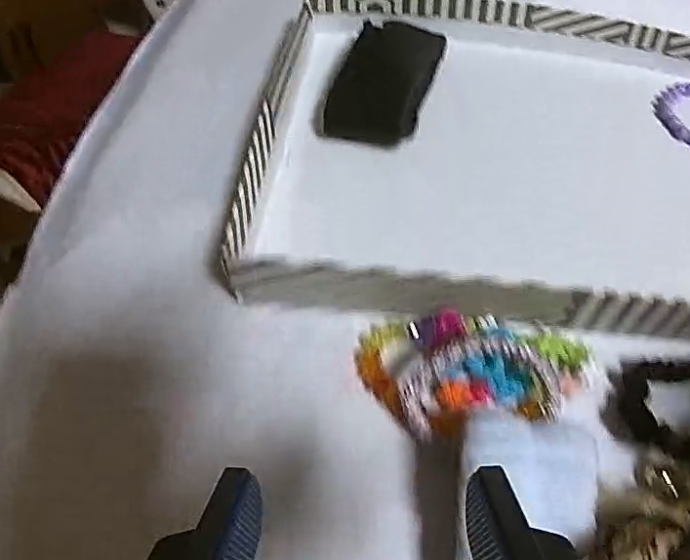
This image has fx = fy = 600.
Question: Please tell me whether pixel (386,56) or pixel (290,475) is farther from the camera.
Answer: pixel (386,56)

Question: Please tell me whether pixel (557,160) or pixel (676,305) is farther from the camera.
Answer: pixel (557,160)

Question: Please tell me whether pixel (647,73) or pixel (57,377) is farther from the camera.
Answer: pixel (647,73)

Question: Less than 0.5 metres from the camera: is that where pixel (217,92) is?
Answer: yes

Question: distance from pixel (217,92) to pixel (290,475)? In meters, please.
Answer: 0.249 metres

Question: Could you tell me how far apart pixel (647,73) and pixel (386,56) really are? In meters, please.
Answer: 0.193 metres

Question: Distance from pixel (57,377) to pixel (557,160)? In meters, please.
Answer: 0.287 metres

